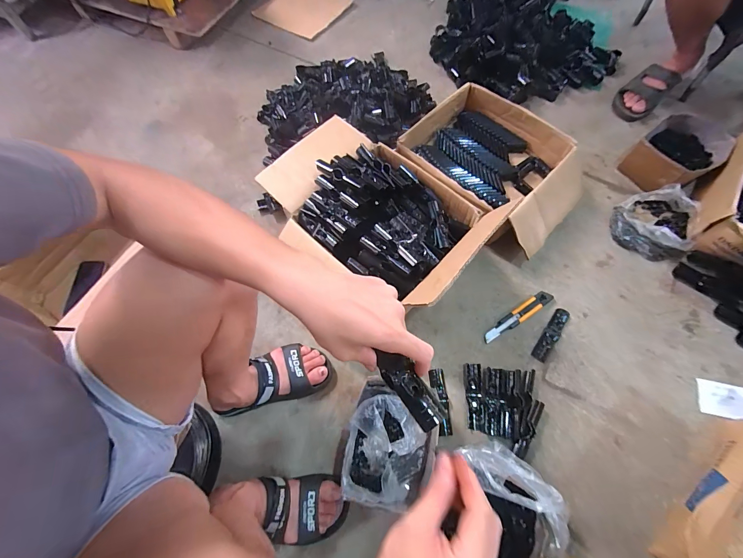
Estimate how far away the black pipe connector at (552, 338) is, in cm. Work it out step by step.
Edges: (565, 309), (537, 360)
Actual size ≈ 12.6 cm
Apparent size = sqrt((565 - 537)^2 + (360 - 309)^2) = 58 px
Focal length ≈ 340 px
Depth = focal length * actual size / apparent size = 340 * 12.6 / 58 = 73.9 cm
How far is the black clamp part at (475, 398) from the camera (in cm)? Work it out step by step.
Edges: (472, 363), (476, 431)
Actual size ≈ 14.1 cm
Apparent size = sqrt((476 - 472)^2 + (431 - 363)^2) = 68 px
Depth = focal length * actual size / apparent size = 340 * 14.1 / 68 = 70.5 cm
